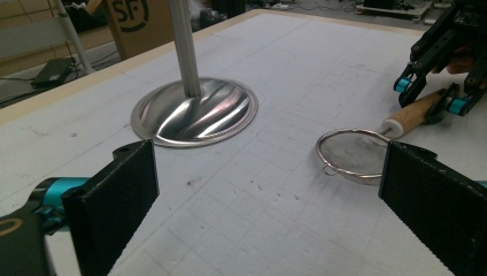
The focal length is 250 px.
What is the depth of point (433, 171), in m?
0.068
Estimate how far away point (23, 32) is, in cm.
140.4
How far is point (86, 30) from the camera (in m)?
2.154
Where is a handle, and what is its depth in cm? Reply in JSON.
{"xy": [407, 119], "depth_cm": 24.2}
